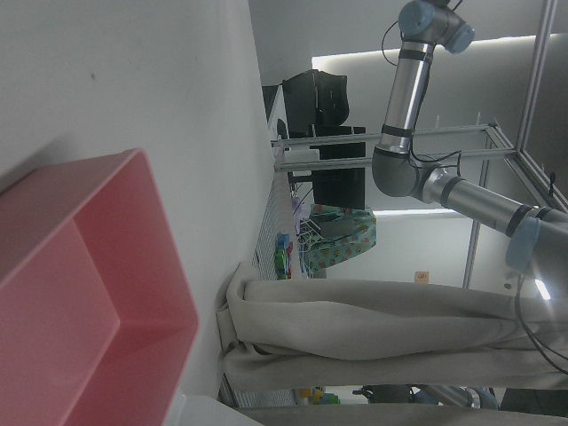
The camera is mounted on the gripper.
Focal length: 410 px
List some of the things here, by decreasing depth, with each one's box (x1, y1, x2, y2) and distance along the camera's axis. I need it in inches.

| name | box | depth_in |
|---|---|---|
| beige cloth | [217, 264, 568, 390] | 32.6 |
| red plastic box | [0, 150, 197, 426] | 18.5 |

